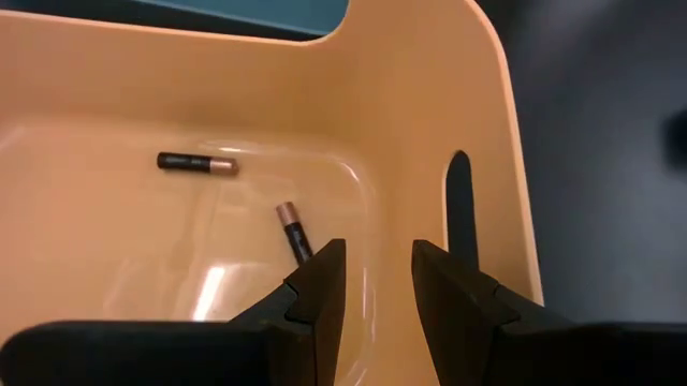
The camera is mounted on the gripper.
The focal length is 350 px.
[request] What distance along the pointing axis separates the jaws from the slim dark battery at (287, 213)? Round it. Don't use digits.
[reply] nine centimetres
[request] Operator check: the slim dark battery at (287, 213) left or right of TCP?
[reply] left
